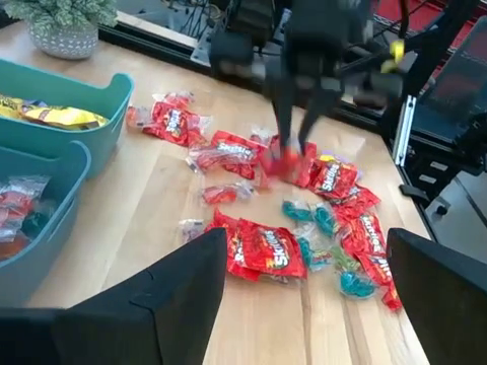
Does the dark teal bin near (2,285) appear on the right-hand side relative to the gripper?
no

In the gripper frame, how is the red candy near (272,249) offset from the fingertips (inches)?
left: 0.7 inches / down: 5.1 inches / forward: 8.3 inches

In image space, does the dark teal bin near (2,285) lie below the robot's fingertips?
yes

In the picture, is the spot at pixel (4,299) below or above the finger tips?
below

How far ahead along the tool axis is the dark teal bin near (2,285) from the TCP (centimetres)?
around 6.9 centimetres

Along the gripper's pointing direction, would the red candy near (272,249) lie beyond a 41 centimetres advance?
no

